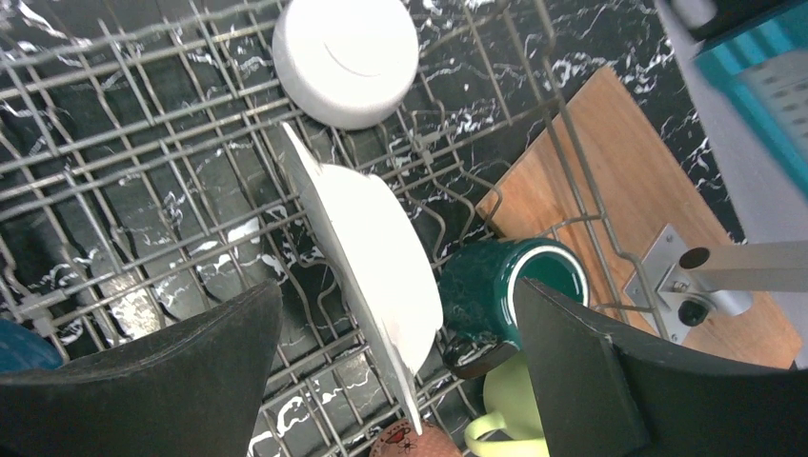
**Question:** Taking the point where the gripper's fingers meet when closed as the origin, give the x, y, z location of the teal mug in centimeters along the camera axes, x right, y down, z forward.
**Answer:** (5.9, 0.8, 14.9)

